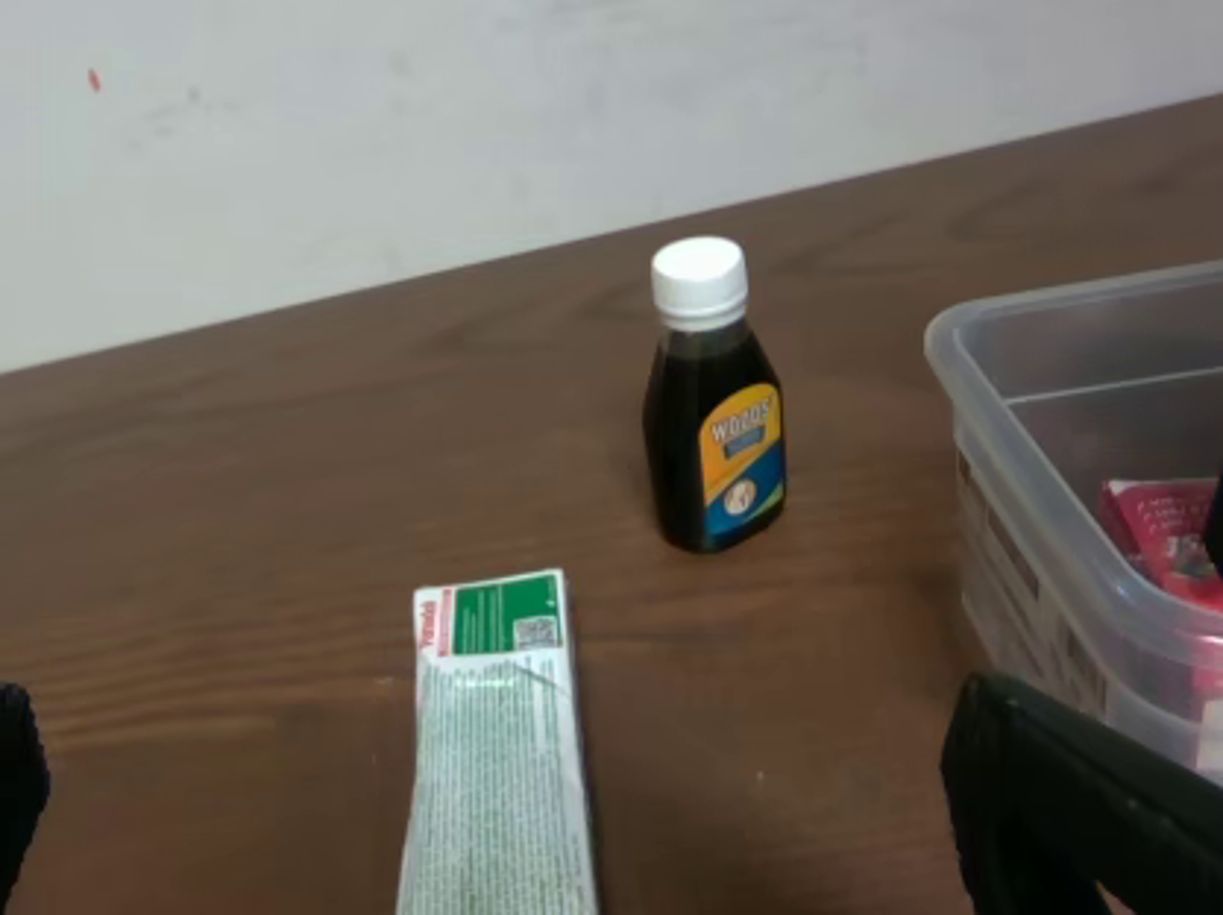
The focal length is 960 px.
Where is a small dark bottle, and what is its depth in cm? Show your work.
Location: (714, 388)
Endpoints: (647, 399), (782, 390)
Apparent size = √((782 − 647)² + (399 − 390)²) = 135 px
Actual size ≈ 4.5 cm
Distance = focal length × actual size ÷ apparent size = 960 × 4.5 ÷ 135 = 32.0 cm
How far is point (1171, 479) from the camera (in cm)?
29.4
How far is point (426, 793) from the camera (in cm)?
25.2
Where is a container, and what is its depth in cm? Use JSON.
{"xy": [1086, 370], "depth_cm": 27.4}
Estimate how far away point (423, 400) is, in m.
0.491
